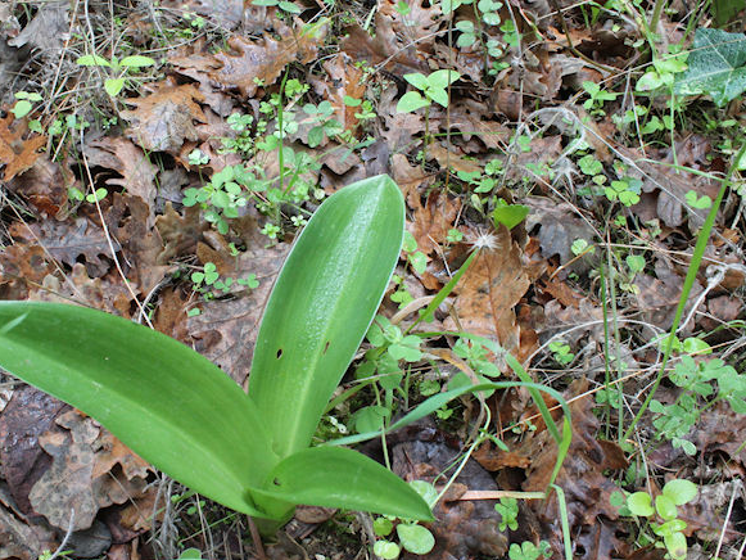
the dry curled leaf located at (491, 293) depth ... 16.0 inches.
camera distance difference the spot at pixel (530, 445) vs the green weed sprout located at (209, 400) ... 2.7 inches.
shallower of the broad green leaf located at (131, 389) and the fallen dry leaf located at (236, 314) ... The broad green leaf.
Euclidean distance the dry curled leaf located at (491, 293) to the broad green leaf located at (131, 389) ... 8.2 inches.
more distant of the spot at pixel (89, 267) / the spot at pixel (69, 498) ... The spot at pixel (89, 267).
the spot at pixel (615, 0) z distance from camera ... 21.3 inches.
